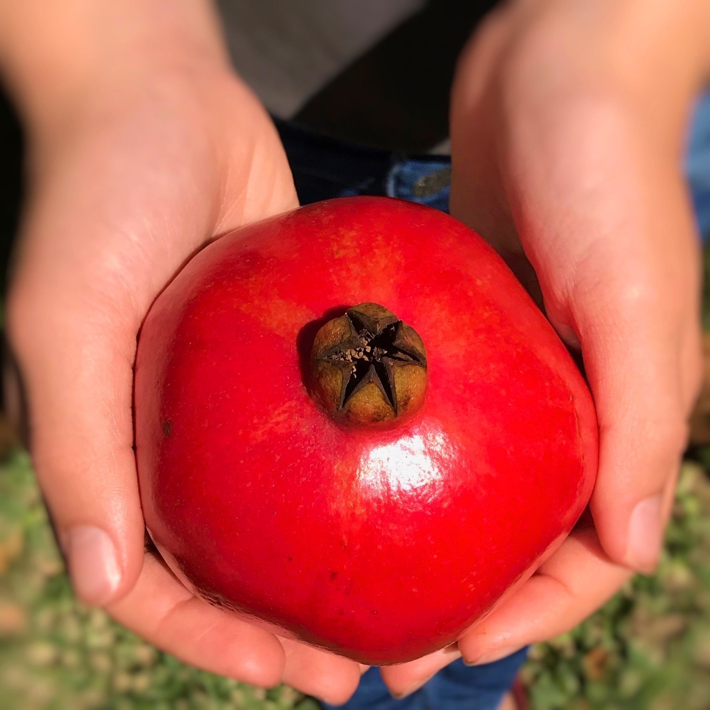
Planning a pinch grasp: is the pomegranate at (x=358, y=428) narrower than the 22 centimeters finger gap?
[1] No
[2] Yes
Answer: [2] Yes
